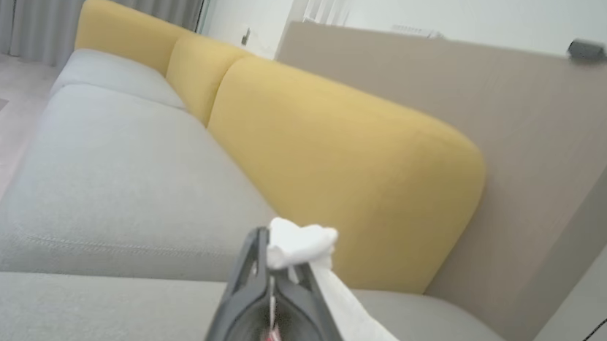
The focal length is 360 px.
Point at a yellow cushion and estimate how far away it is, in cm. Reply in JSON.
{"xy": [202, 55], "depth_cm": 182.5}
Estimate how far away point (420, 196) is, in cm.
70.0
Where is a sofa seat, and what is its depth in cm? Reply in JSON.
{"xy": [131, 201], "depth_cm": 64.0}
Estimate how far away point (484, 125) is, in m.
0.833
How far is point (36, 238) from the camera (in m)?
0.513
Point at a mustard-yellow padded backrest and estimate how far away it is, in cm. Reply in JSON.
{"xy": [359, 167], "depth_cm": 73.2}
